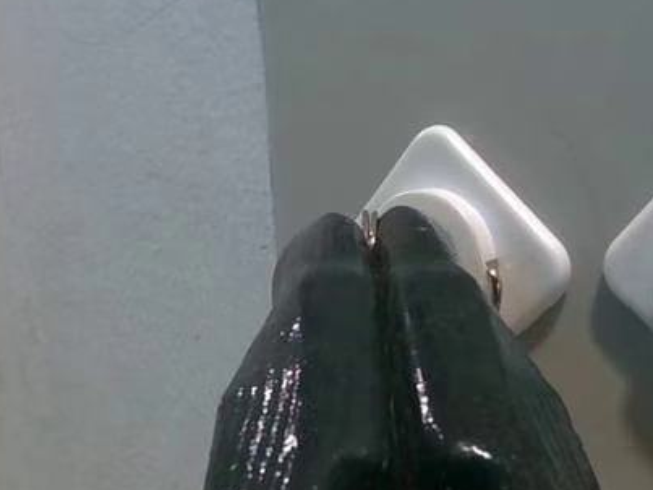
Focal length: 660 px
Comparing point (213, 297) with point (117, 474), the nearer to the camera is point (213, 297).
The depth at point (128, 453) is 23 centimeters.
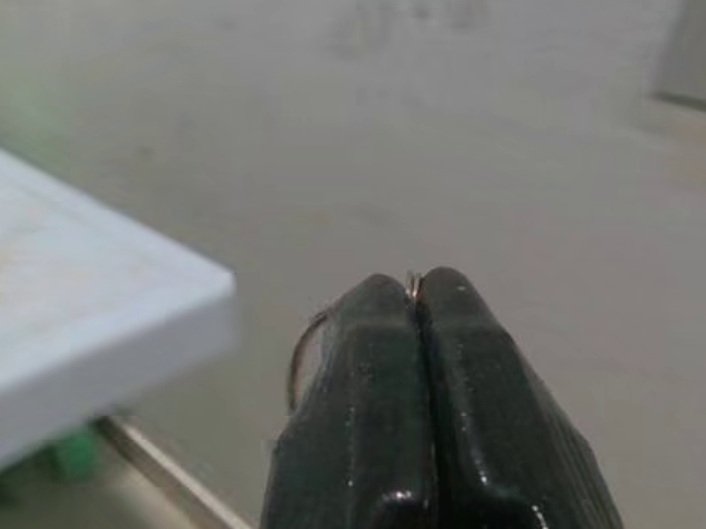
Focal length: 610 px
Comparing point (5, 322) with point (656, 163), the nearer to the camera is point (5, 322).
The depth at point (78, 88) is 85 centimeters.
